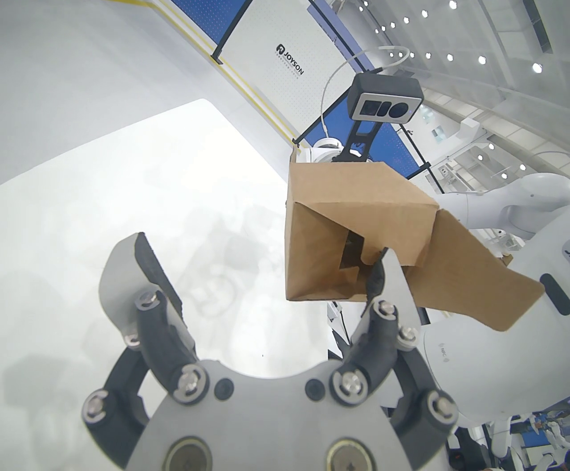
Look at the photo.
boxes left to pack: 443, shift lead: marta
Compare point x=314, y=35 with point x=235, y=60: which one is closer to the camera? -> point x=314, y=35
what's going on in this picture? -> a robot gripper is reaching over a white surface toward a brown cardboard box, with white robot parts and a bright indoor hall behind it.
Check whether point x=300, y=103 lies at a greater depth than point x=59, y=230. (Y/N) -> Y
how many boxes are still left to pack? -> 443 boxes
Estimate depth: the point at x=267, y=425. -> about 0.05 meters
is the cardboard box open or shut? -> it's open, with a flap sticking out.
